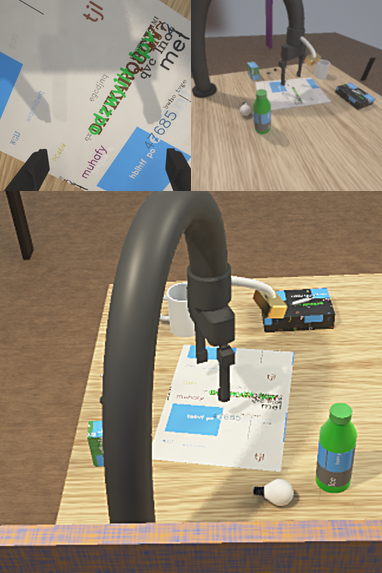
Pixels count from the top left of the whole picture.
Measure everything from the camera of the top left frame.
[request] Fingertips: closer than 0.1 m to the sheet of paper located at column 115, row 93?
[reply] yep
